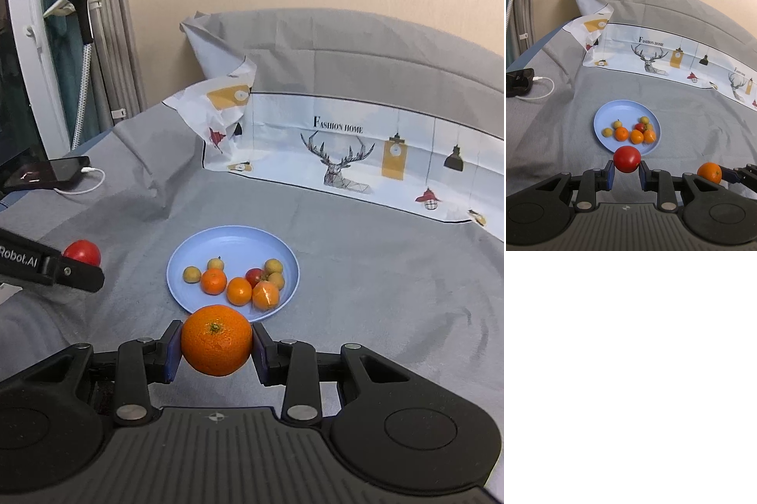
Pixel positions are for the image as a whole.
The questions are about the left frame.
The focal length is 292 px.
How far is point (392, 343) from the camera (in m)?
0.332
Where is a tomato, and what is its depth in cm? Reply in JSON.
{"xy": [83, 253], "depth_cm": 18.8}
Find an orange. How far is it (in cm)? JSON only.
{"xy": [217, 340], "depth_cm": 12.0}
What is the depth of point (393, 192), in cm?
58.4
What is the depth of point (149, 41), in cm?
85.6
